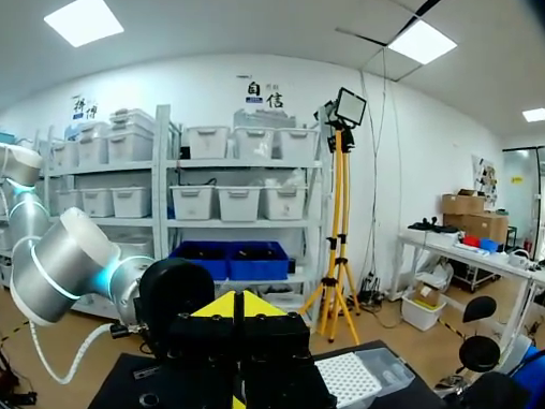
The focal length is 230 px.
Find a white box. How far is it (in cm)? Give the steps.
Position in the image: (239, 201)
Opposite edges: (220, 204), (258, 204)
Apparent size = 258 - 220 = 38 px
Physical size ≈ 24.5 cm
Distance from the camera = focal length × physical size / apparent size = 230 × 24.5 / 38 = 148.3 cm
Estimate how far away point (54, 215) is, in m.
1.68
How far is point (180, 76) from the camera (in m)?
1.96
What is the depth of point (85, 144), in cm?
147.0
